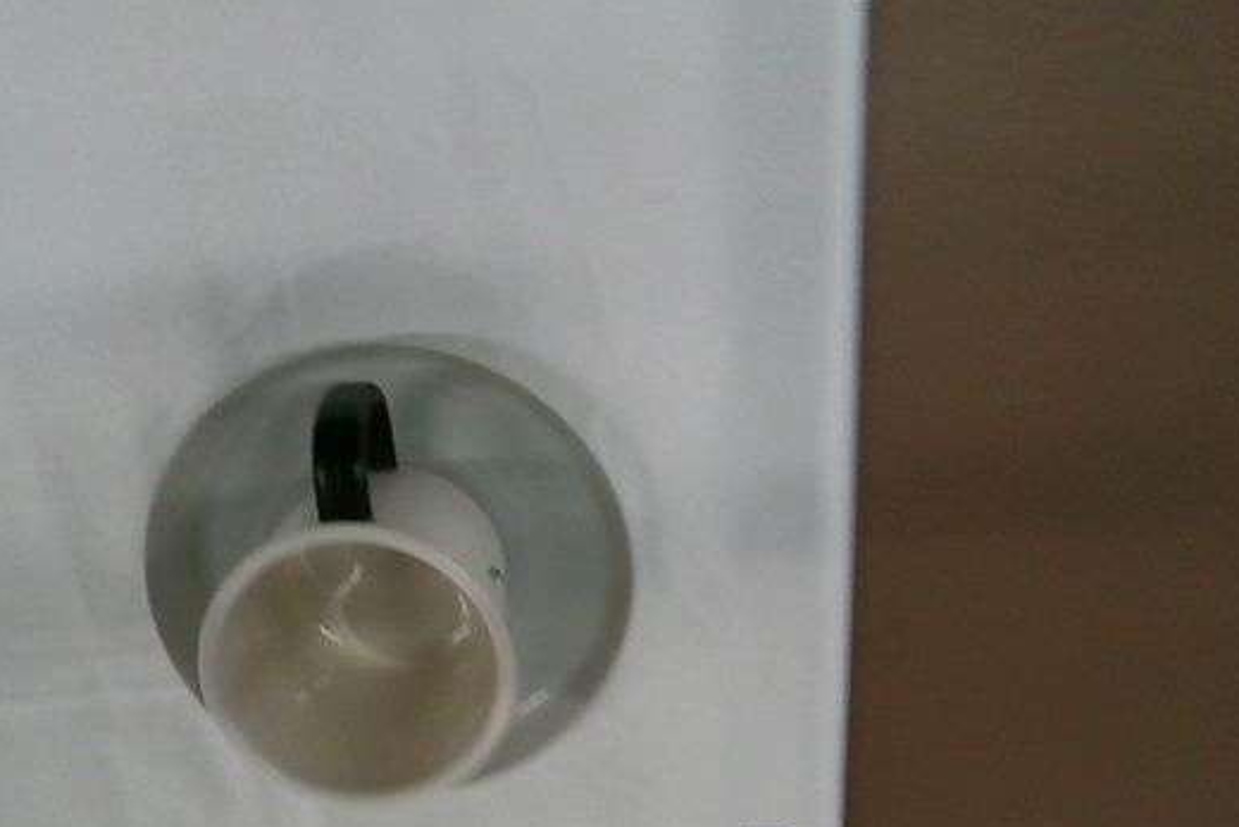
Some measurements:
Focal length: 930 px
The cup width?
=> The cup is approximately 0.085 m in width.
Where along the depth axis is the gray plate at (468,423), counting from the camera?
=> The gray plate at (468,423) sits 0.337 m from the camera.
